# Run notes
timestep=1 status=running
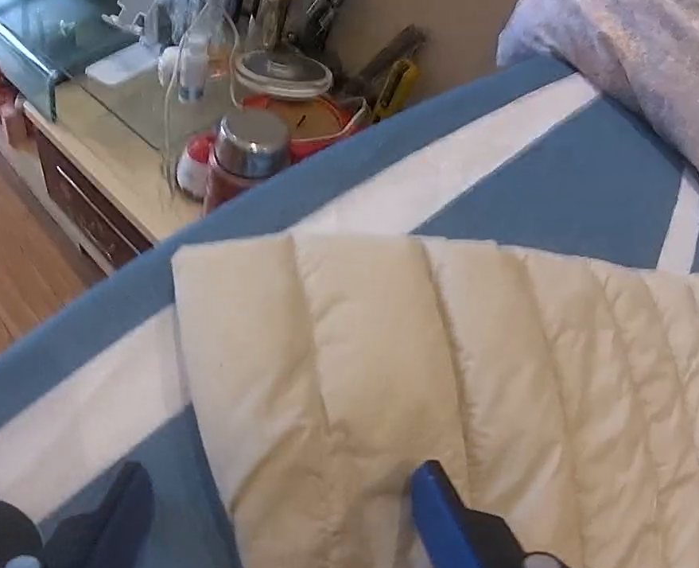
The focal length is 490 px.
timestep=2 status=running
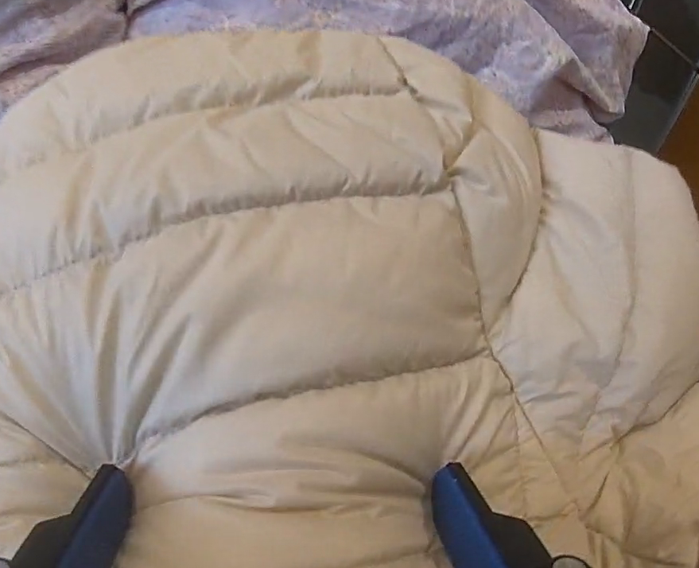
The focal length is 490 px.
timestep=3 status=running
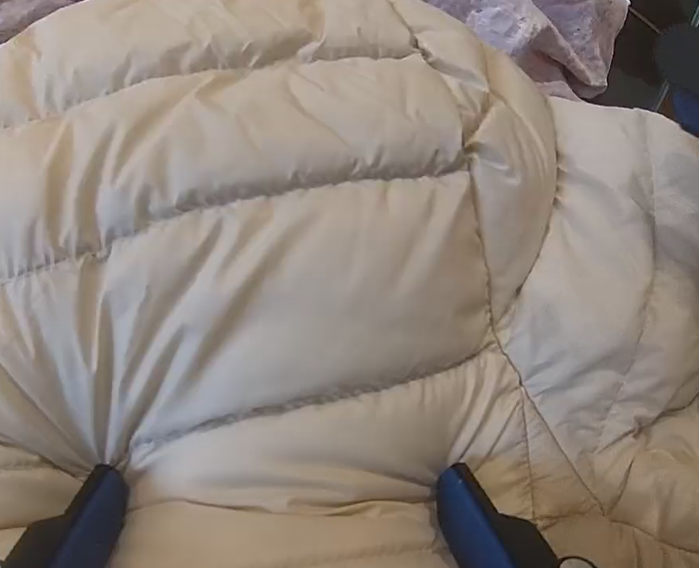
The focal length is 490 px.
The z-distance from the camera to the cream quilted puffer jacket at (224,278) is 0.10 metres.
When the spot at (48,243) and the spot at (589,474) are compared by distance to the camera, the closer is the spot at (48,243).
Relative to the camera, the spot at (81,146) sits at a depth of 0.10 metres.
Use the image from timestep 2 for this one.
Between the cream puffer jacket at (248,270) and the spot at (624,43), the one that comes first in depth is the cream puffer jacket at (248,270).
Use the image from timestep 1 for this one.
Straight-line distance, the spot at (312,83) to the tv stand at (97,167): 0.32 metres.
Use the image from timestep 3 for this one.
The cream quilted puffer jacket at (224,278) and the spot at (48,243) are 0.04 metres apart.
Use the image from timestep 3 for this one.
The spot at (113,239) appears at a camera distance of 0.10 metres.
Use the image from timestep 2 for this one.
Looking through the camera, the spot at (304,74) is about 0.14 metres away.
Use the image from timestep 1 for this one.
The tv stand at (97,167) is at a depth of 0.62 metres.
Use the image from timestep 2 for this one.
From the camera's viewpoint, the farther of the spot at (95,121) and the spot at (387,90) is the spot at (387,90).
